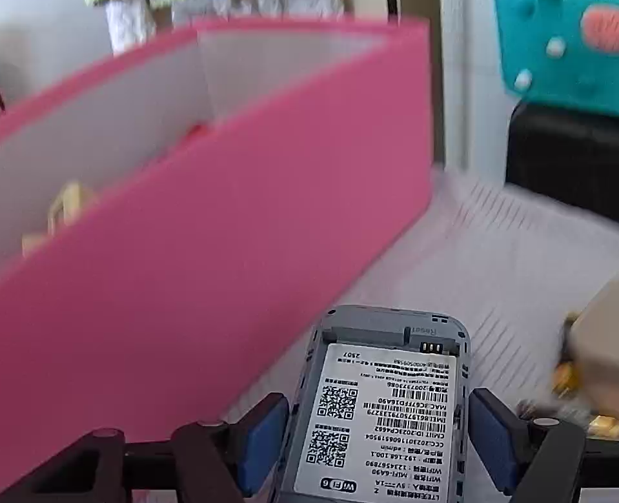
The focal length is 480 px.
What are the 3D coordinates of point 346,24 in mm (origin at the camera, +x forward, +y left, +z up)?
(258, -18, 132)

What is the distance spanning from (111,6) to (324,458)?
0.972m

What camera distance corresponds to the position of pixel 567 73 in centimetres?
62.7

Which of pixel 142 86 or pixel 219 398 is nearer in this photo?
pixel 219 398

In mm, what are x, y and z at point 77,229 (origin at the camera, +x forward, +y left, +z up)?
(124, 65, 7)

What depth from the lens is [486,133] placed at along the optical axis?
0.976 m

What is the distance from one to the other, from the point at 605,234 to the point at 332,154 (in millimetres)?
163

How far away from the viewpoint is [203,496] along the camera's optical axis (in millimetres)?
67

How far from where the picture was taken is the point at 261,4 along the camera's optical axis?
4.036 ft

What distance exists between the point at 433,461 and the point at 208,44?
332 millimetres

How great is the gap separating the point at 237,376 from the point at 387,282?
3.52 inches

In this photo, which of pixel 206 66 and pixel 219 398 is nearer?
pixel 219 398

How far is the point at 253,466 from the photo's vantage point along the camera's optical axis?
100 millimetres

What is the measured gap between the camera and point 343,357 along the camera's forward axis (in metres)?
0.150

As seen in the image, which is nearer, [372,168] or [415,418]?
[415,418]

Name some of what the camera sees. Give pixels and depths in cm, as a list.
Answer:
- teal bag (596,47): 56.3 cm
- black suitcase (608,163): 62.2 cm
- pink box (189,266): 15.6 cm

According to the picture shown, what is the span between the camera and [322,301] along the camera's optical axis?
0.221 meters

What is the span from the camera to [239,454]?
0.311 ft
